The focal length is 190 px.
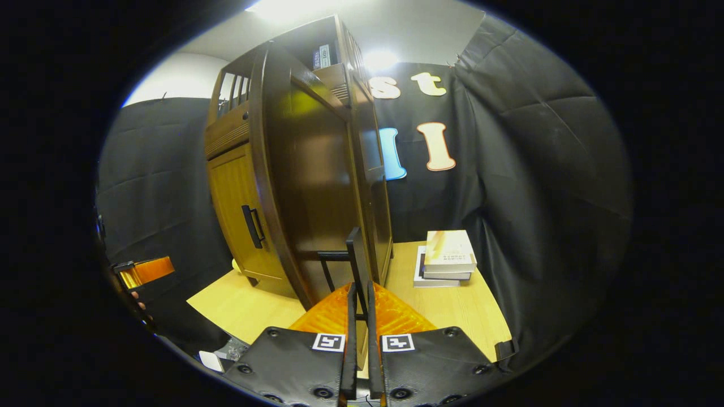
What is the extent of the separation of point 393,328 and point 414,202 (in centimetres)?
89.0

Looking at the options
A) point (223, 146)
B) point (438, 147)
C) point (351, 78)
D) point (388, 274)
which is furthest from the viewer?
point (438, 147)

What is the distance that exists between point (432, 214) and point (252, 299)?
0.965 meters

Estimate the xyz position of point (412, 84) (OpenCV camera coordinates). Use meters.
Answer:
(0.293, -0.844, 0.819)

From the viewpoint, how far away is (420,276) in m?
0.549

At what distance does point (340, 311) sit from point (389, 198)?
0.858 m

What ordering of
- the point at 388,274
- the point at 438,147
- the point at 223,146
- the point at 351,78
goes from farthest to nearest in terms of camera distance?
the point at 438,147 → the point at 388,274 → the point at 223,146 → the point at 351,78

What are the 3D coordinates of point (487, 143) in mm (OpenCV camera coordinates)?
(630, -368, 703)

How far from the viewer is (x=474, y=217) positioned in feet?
2.805

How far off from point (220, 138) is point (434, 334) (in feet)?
2.176

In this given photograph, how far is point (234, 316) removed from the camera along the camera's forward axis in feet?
1.291

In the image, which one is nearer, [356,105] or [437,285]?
[356,105]

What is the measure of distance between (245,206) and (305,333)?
1.500 ft

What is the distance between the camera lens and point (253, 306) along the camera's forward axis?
18.63 inches

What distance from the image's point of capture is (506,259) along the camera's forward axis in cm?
66.9

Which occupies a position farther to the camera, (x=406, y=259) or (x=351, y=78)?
(x=406, y=259)

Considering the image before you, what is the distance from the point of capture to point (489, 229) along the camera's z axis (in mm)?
784

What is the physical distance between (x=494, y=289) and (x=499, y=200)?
0.511m

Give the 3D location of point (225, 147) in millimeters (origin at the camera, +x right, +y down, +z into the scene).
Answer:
(-415, -205, 397)

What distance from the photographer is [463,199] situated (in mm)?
866

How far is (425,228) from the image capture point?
3.097 ft

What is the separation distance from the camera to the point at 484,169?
2.478 feet
